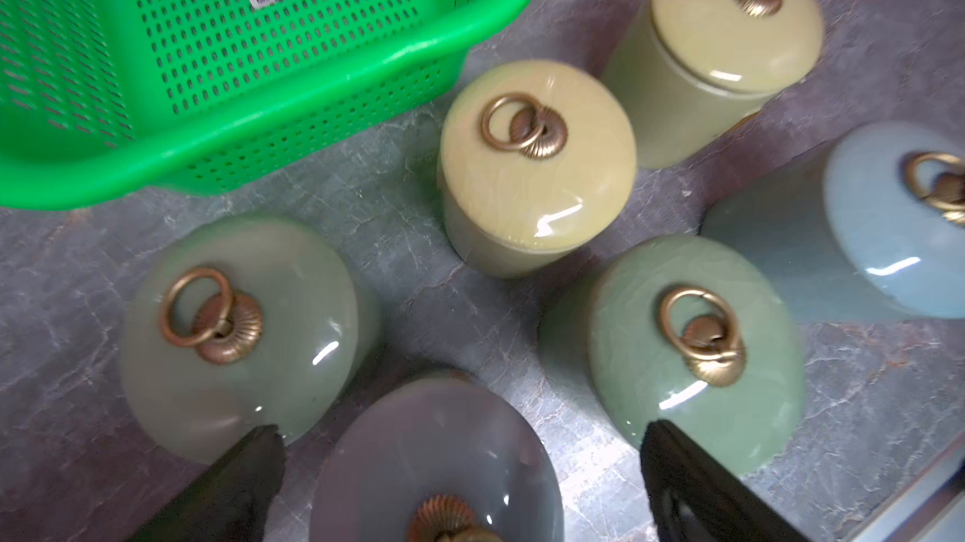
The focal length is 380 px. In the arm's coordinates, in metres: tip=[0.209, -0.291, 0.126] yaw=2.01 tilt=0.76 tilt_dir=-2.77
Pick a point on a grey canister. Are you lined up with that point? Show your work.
Grey canister: at (435, 464)
Going straight down, the gripper lands at: (459, 432)
Gap right in the image ≈ -0.007 m
Gap up in the image ≈ -0.007 m
Image right, in the arm's axes = (cos(yaw), sin(yaw)) = (cos(2.01), sin(2.01)) = (-0.425, 0.905)
Image up, in the arm's axes = (-sin(yaw), cos(yaw)) = (-0.905, -0.425)
Move = gap right · image right + gap up · image up = -0.007 · (-0.425, 0.905) + (-0.007) · (-0.905, -0.425) = (0.009, -0.003) m
Goal = tip + move = (0.209, -0.291) + (0.009, -0.003) = (0.218, -0.294) m
Length of the move = √(0.009² + (-0.003)²) = 0.009 m
Lined up (within 0.02 m)? 0.009 < 0.02, so yes
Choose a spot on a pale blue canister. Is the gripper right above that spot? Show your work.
Pale blue canister: at (881, 227)
Going straight down, the gripper lands at: (459, 432)
Gap right in the image ≈ 0.166 m
Gap up in the image ≈ 0.062 m
Image right, in the arm's axes = (cos(yaw), sin(yaw)) = (cos(2.01), sin(2.01)) = (-0.425, 0.905)
Image up, in the arm's axes = (-sin(yaw), cos(yaw)) = (-0.905, -0.425)
Move = gap right · image right + gap up · image up = 0.166 · (-0.425, 0.905) + 0.062 · (-0.905, -0.425) = (-0.127, 0.124) m
Goal = tip + move = (0.209, -0.291) + (-0.127, 0.124) = (0.082, -0.167) m
Length of the move = √((-0.127)² + 0.124²) = 0.177 m
Lined up (within 0.02 m)? 0.177 ≥ 0.02, so no
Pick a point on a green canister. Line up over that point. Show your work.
Green canister: at (678, 354)
Going straight down, the gripper lands at: (459, 432)
Gap right in the image ≈ 0.075 m
Gap up in the image ≈ 0.019 m
Image right, in the arm's axes = (cos(yaw), sin(yaw)) = (cos(2.01), sin(2.01)) = (-0.425, 0.905)
Image up, in the arm's axes = (-sin(yaw), cos(yaw)) = (-0.905, -0.425)
Move = gap right · image right + gap up · image up = 0.075 · (-0.425, 0.905) + 0.019 · (-0.905, -0.425) = (-0.049, 0.060) m
Goal = tip + move = (0.209, -0.291) + (-0.049, 0.060) = (0.160, -0.231) m
Length of the move = √((-0.049)² + 0.060²) = 0.077 m
Lined up to begin with (within 0.02 m)? 0.077 ≥ 0.02, so no
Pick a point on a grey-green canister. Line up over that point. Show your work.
Grey-green canister: at (243, 337)
Going straight down, the gripper lands at: (459, 432)
Gap right in the image ≈ -0.067 m
Gap up in the image ≈ 0.025 m
Image right, in the arm's axes = (cos(yaw), sin(yaw)) = (cos(2.01), sin(2.01)) = (-0.425, 0.905)
Image up, in the arm's axes = (-sin(yaw), cos(yaw)) = (-0.905, -0.425)
Move = gap right · image right + gap up · image up = -0.067 · (-0.425, 0.905) + 0.025 · (-0.905, -0.425) = (0.006, -0.071) m
Goal = tip + move = (0.209, -0.291) + (0.006, -0.071) = (0.215, -0.362) m
Length of the move = √(0.006² + (-0.071)²) = 0.071 m
Lined up to begin with (within 0.02 m)? 0.071 ≥ 0.02, so no
